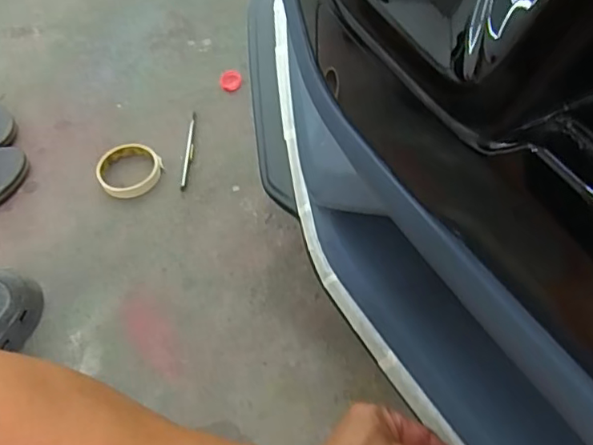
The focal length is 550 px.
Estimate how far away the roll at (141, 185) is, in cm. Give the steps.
Opposite edges: (95, 169), (163, 169)
Real size across the view ≈ 9.6 cm
Size in the image = 163 - 95 = 68 px
Depth = focal length · real size / size in the image = 550 · 9.6 / 68 = 77.6 cm
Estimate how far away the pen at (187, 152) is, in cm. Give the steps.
Opposite edges: (196, 113), (183, 190)
Real size across the view ≈ 11.3 cm
Size in the image = √((196 - 183)² + (190 - 113)²) = 78 px
Depth = focal length · real size / size in the image = 550 · 11.3 / 78 = 79.7 cm
